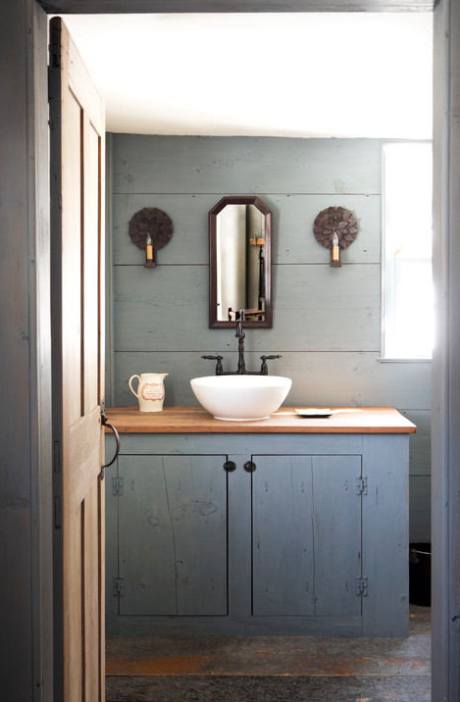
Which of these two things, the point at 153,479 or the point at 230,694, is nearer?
the point at 230,694

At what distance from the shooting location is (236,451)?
9.97 feet

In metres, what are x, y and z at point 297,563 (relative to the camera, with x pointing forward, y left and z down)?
(3.03, -0.30, 0.95)

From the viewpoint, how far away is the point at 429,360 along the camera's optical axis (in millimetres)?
3670

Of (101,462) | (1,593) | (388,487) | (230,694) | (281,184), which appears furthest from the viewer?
(281,184)

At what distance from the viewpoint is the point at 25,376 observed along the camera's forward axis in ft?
4.87

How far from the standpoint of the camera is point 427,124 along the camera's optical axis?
346 centimetres

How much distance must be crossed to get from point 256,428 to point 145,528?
2.21 feet

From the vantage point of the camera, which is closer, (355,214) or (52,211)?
(52,211)

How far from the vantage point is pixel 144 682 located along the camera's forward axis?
2648 millimetres

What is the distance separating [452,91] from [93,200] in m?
1.03

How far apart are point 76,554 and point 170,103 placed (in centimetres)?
219

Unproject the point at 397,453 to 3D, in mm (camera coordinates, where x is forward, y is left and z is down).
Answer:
(3005, -740, 453)

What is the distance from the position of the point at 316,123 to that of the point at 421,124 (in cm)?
52

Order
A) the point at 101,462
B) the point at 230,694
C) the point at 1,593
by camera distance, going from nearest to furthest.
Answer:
the point at 1,593, the point at 101,462, the point at 230,694

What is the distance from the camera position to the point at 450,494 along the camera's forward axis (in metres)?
1.49

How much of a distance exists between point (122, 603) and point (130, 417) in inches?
33.4

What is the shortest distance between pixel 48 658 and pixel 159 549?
5.08 feet

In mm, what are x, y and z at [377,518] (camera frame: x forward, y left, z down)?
(3004, -652, 741)

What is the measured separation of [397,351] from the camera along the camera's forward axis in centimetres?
373

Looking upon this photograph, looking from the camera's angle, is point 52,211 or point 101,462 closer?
point 52,211

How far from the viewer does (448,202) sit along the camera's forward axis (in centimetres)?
151

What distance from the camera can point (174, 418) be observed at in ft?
10.6
